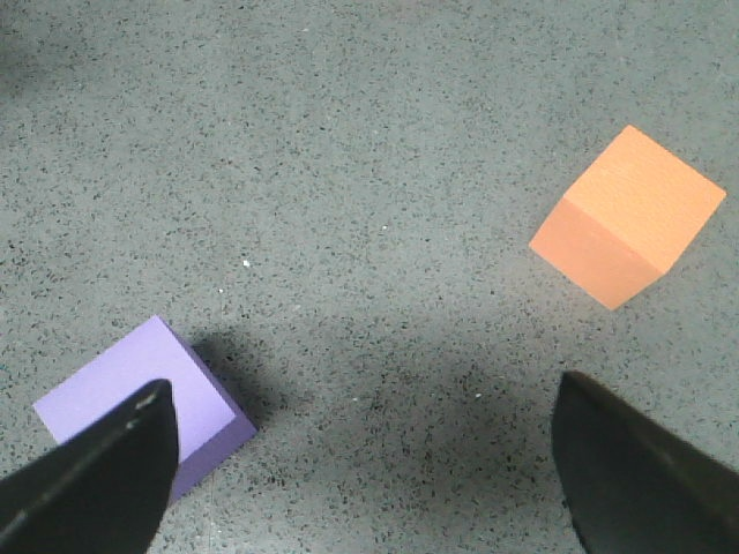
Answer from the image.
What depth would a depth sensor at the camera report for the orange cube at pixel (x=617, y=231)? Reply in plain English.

Estimated at 277 mm.

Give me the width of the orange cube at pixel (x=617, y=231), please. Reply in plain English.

About 59 mm, judging by the image.

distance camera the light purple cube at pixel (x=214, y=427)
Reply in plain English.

I'd say 237 mm.

